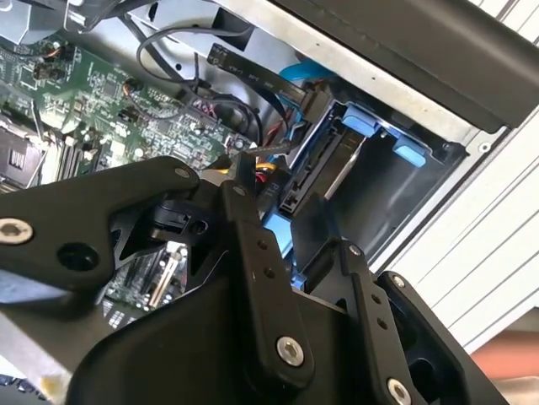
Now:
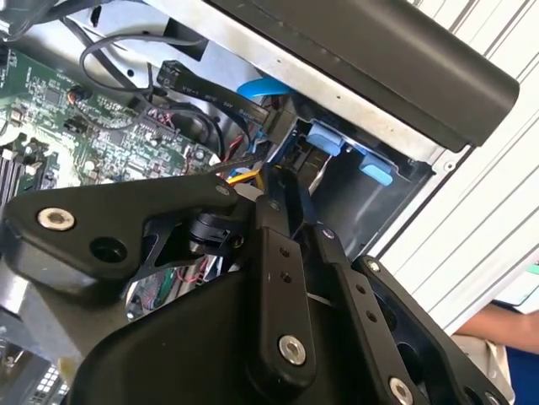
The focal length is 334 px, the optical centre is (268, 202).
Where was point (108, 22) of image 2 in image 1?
[163, 17]
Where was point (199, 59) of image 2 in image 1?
[243, 49]
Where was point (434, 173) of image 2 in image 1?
[468, 154]
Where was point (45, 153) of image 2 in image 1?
[100, 141]
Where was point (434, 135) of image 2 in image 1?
[468, 116]
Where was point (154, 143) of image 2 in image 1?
[198, 132]
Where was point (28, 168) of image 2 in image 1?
[86, 154]
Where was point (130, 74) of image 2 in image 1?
[179, 68]
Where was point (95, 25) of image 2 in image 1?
[152, 20]
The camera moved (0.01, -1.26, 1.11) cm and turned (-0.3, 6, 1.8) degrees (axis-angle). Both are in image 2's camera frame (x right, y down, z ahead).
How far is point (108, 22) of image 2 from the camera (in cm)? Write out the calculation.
Same point in image 1: (163, 17)
Lens distortion: small
With the camera's turn undone = (163, 17) rotated by (0.3, -6, -1.8) degrees = (117, 11)
Shift in y = 11 − 22 = -11 px
Pixels from centre = 11 − 202 = -191 px
Depth = (focal length × move down − pixels from centre × move ahead) / shift = (334 × (-1.26) − (-191) × 1.11) / (-11) = (-420.84 − (-212.01)) / (-11) = -208.83 / (-11) = 19.0 cm
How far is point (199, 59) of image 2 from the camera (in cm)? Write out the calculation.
Same point in image 1: (243, 49)
Lens distortion: small
With the camera's turn undone = (243, 49) rotated by (0.3, -6, -1.8) degrees = (202, 46)
Shift in y = 46 − 59 = -13 px
Pixels from centre = 46 − 202 = -156 px
Depth = (focal length × move down − pixels from centre × move ahead) / shift = (334 × (-1.26) − (-156) × 1.11) / (-13) = (-420.84 − (-173.16)) / (-13) = -247.68 / (-13) = 19.1 cm
